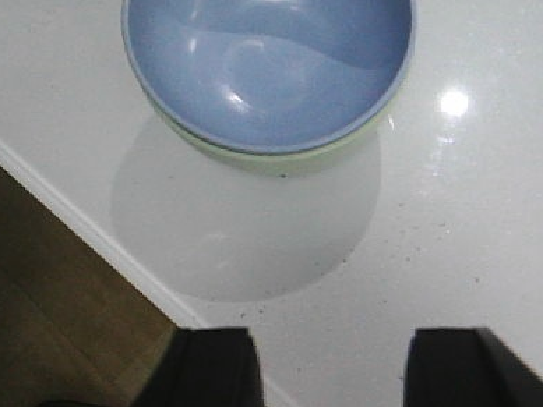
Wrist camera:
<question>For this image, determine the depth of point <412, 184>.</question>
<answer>0.357m</answer>
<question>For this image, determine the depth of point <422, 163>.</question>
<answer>0.362m</answer>
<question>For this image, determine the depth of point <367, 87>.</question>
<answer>0.345m</answer>
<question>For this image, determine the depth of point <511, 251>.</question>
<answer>0.338m</answer>
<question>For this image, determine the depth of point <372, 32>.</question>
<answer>0.356m</answer>
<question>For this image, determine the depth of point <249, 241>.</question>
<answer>0.352m</answer>
